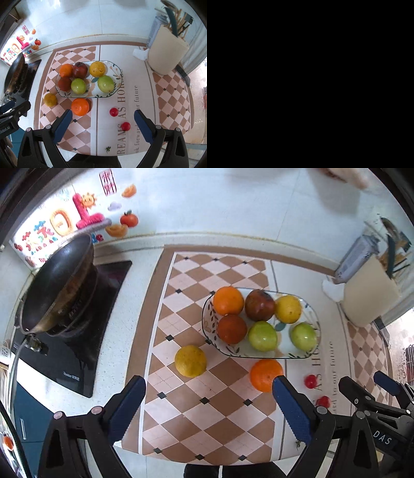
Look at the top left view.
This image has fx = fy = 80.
Say which is more distant from the camera: the cream utensil holder at (166, 55) or the crumpled tissue at (139, 54).
(A) the crumpled tissue
(B) the cream utensil holder
Answer:
A
depth of pixel (97, 25)
(A) 10.2 cm
(B) 32.3 cm
(C) 57.6 cm
(D) 18.2 cm
Answer:
B
What is the distance between the camera and the yellow fruit at (50, 99)?
(A) 26.0 cm
(B) 15.9 cm
(C) 9.8 cm
(D) 6.0 cm
Answer:
A
distance the yellow fruit at (50, 99) and the crumpled tissue at (139, 54)
(A) 12.4 cm
(B) 45.6 cm
(C) 23.8 cm
Answer:
B
